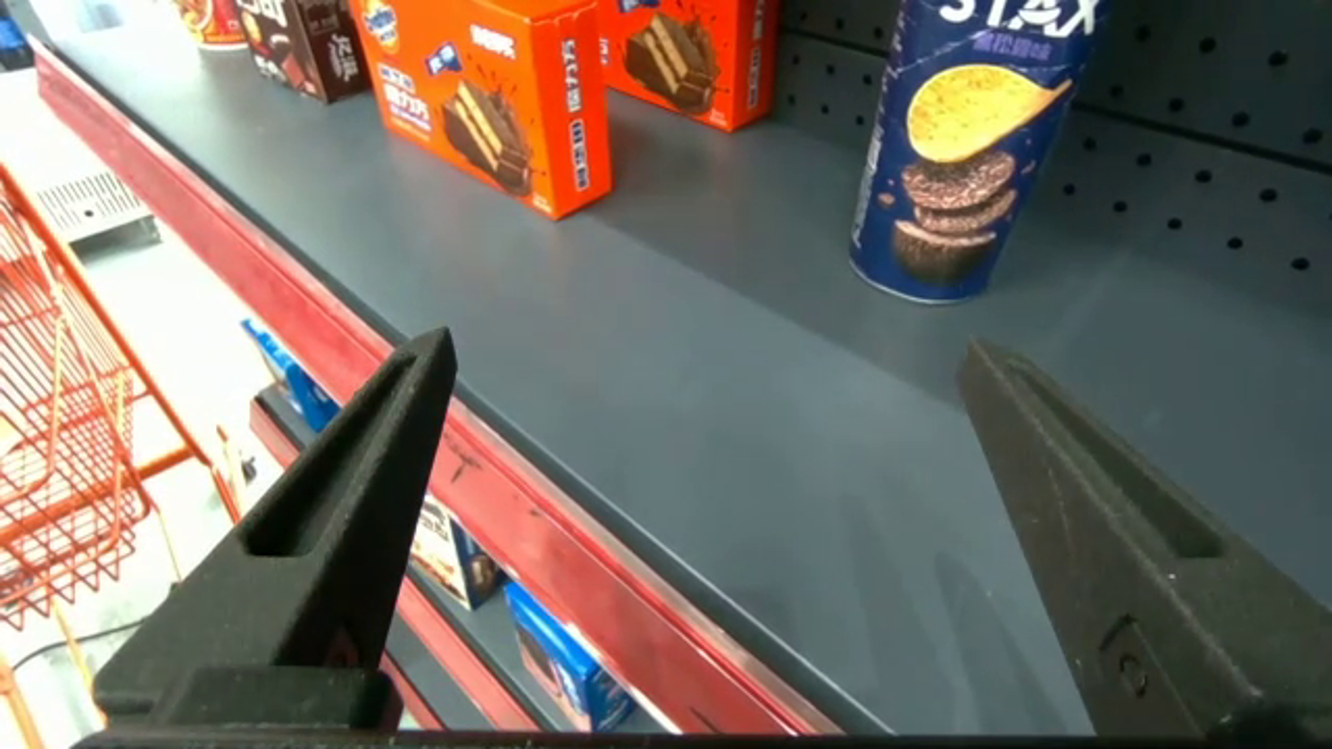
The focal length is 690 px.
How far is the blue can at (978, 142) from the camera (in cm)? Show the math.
Actual size ≈ 6.9 cm
Endpoints: (877, 117), (1041, 158)
Apparent size = √((1041 − 877)² + (158 − 117)²) = 169 px
Distance from the camera = focal length × actual size ÷ apparent size = 690 × 6.9 ÷ 169 = 28.2 cm
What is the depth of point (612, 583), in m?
0.24
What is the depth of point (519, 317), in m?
0.33
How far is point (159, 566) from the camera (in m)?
1.22
